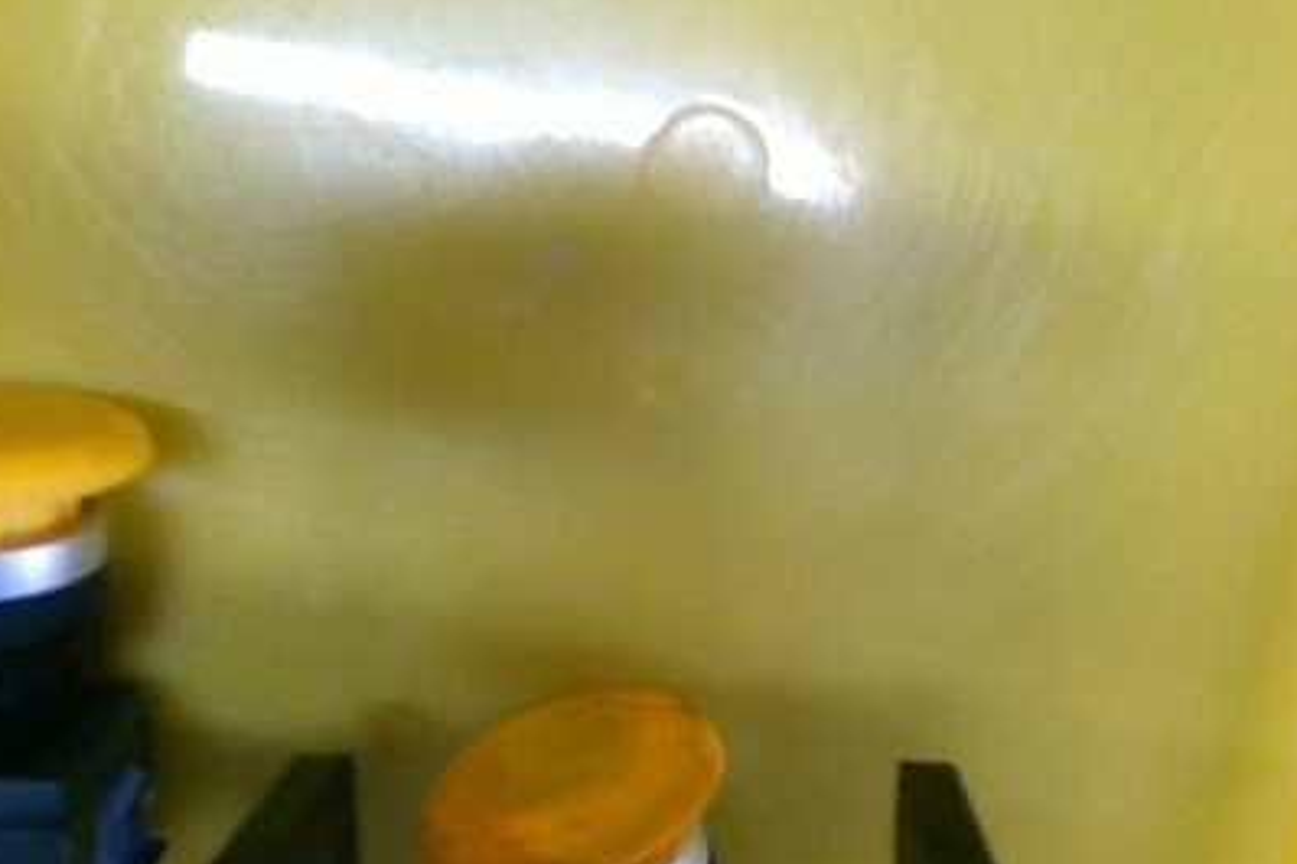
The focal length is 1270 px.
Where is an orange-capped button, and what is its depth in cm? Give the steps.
Position in the image: (571, 803)
Endpoints: (422, 856), (722, 756)
Span in pixels = √((722 − 422)² + (856 − 756)²) = 316 px
Actual span ≈ 3.9 cm
Depth = focal length × actual span ÷ span in pixels = 1270 × 3.9 ÷ 316 = 15.7 cm
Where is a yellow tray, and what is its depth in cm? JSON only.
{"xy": [897, 167], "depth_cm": 17.2}
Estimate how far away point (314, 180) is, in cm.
16.2
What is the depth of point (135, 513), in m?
0.17
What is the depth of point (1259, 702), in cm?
19.0
